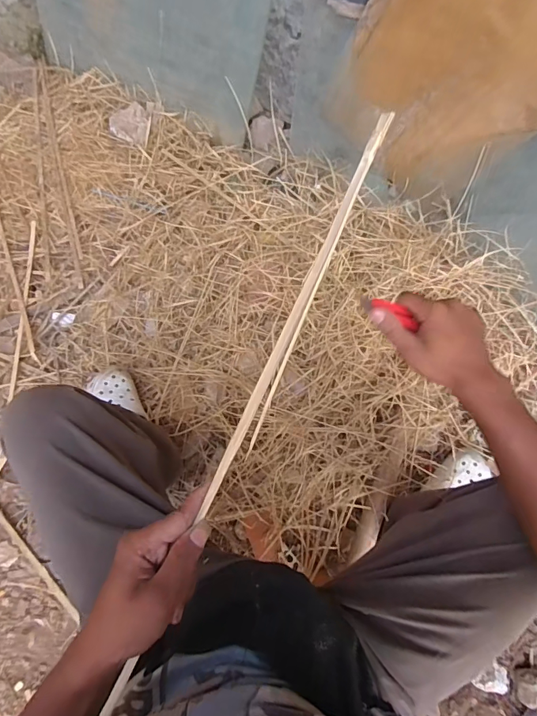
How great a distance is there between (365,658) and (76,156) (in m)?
1.23

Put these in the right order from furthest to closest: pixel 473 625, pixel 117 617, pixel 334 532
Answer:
pixel 334 532 > pixel 473 625 > pixel 117 617

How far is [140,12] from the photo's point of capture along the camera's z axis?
3.394ft

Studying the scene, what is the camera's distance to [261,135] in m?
1.17

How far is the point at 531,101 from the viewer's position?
31.54 inches

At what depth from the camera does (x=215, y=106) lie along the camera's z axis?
1.10 metres

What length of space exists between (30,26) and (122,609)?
1.56m

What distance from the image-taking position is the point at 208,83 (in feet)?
3.50

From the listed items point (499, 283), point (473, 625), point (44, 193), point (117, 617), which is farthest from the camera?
point (44, 193)

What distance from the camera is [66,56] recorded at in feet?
3.95

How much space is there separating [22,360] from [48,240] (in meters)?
0.31

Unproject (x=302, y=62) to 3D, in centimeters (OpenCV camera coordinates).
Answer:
(7.8, -68.8, 101.8)

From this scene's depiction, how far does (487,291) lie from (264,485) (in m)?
0.62

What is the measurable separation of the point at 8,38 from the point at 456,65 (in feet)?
3.96

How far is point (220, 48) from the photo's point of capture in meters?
1.00

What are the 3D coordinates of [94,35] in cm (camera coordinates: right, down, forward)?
(-45.6, -84.3, 113.2)

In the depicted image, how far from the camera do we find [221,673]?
1.403 feet

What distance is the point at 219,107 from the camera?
43.05 inches

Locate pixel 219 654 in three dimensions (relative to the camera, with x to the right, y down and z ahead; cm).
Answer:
(-5.3, 32.0, 45.5)

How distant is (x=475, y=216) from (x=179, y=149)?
2.479ft

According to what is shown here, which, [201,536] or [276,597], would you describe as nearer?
[201,536]

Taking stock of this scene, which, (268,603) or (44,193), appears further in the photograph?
(44,193)

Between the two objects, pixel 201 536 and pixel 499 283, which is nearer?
pixel 201 536
